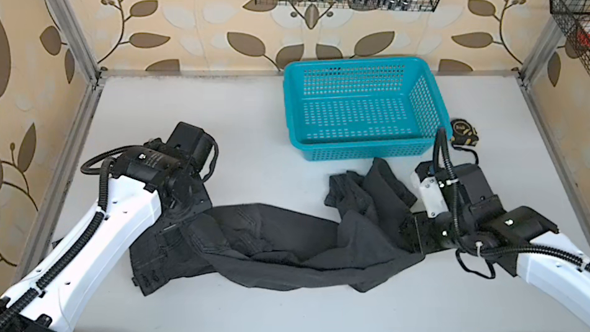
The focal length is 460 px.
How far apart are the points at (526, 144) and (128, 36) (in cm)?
102.3
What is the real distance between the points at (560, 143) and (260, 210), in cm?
78.0
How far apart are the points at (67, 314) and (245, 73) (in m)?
0.88
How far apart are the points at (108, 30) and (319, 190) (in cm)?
66.3
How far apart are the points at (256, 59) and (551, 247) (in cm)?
85.3
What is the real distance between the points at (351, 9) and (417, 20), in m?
0.17
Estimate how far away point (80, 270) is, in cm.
45.1
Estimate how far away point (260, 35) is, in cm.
117.3
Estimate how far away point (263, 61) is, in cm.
122.9
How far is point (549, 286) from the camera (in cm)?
53.7
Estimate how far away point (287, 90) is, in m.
1.06
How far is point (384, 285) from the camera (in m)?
0.83
